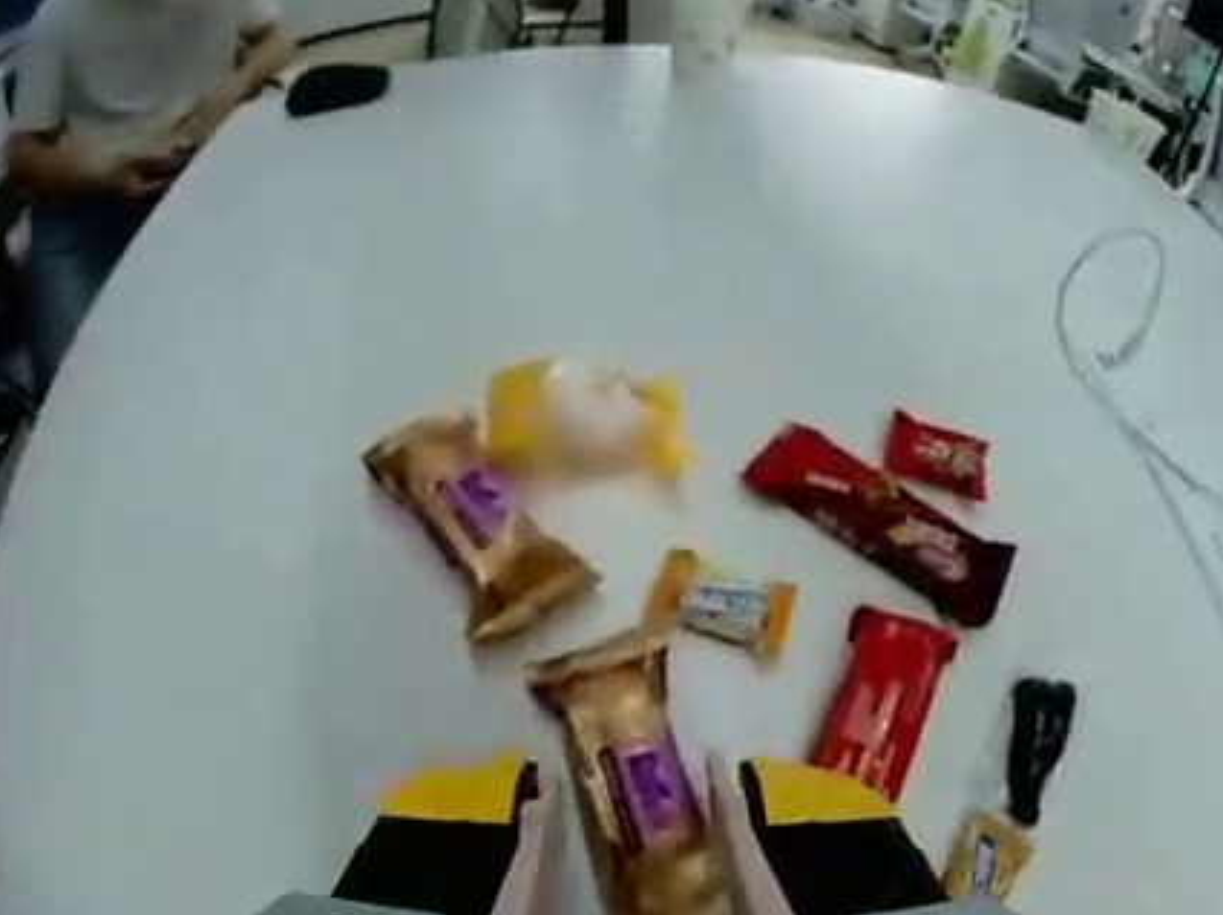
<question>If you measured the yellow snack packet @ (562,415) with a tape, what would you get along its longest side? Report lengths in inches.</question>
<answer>2.6</answer>
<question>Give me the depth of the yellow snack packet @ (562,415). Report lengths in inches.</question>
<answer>7.6</answer>
